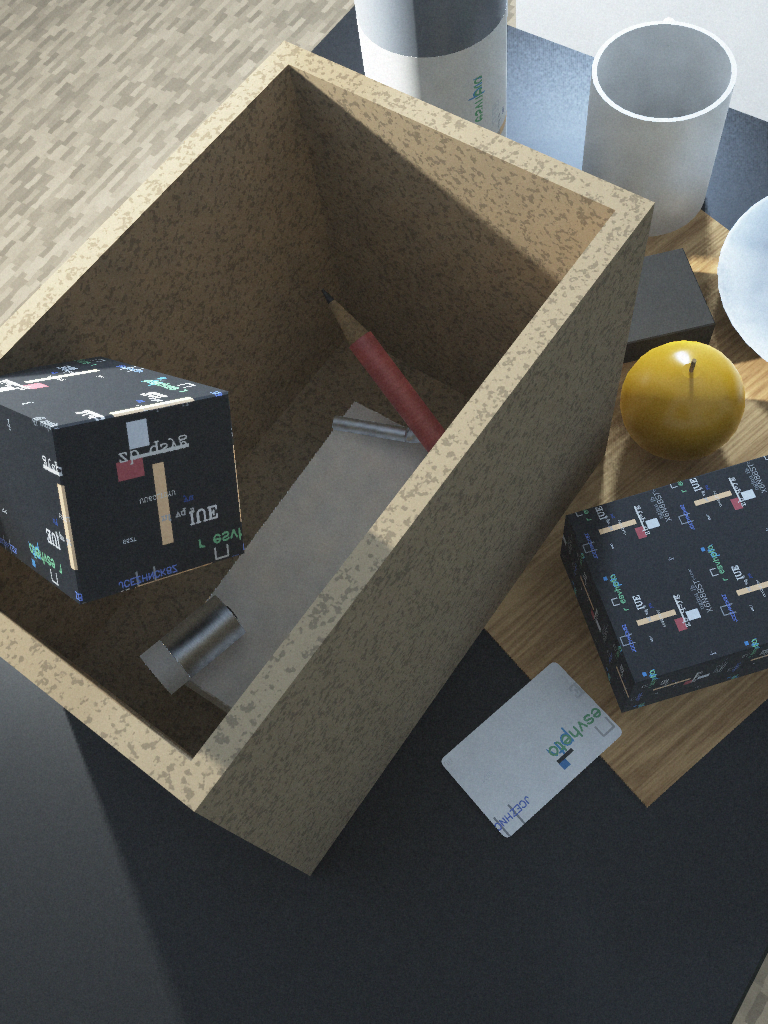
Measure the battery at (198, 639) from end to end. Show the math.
True size ≈ 5.0 cm
Endpoints: (155, 675), (232, 611)
Apparent size = √((232 - 155)² + (675 - 611)²) = 100 px
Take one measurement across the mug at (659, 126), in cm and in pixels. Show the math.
True size ≈ 8.4 cm
Endpoints: (588, 108), (719, 142)
Apparent size = √((719 - 588)² + (142 - 108)²) = 135 px
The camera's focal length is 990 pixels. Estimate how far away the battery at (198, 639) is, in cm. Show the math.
Depth = focal length · true size / apparent size = 990 · 5.0 / 100 = 49.5 cm
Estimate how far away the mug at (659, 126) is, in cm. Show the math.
Depth = focal length · true size / apparent size = 990 · 8.4 / 135 = 61.6 cm
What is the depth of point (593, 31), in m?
1.041
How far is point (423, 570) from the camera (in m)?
0.405
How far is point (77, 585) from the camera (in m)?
0.347
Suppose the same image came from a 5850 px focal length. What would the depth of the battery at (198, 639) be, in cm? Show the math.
Depth = focal length · true size / apparent size = 5850 · 5.0 / 100 = 292.5 cm
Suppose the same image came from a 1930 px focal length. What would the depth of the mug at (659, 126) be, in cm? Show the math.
Depth = focal length · true size / apparent size = 1930 · 8.4 / 135 = 120.1 cm
